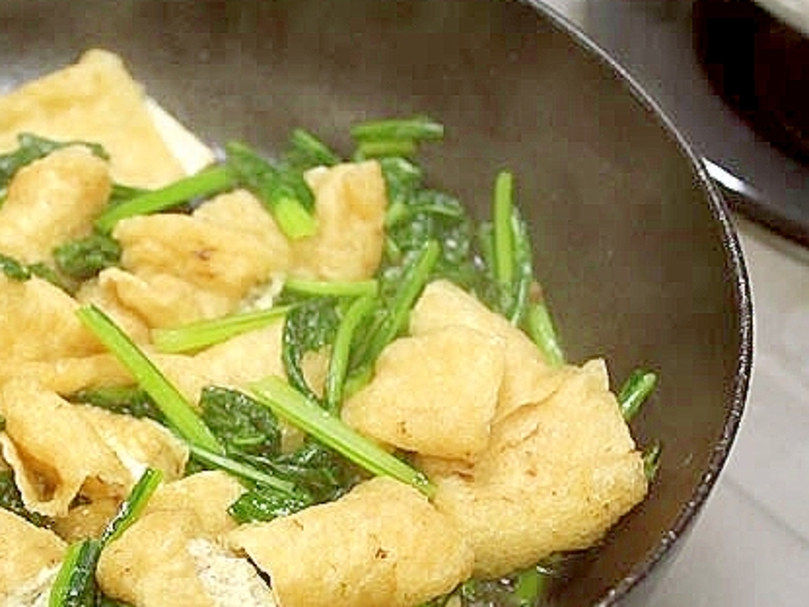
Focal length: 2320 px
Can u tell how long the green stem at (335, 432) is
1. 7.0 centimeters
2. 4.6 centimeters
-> 2
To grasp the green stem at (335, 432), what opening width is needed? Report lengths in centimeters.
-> 0.6 centimeters
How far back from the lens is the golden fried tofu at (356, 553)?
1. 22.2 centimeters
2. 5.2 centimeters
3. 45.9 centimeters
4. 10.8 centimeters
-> 3
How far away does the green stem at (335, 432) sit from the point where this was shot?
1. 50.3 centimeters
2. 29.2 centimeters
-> 1
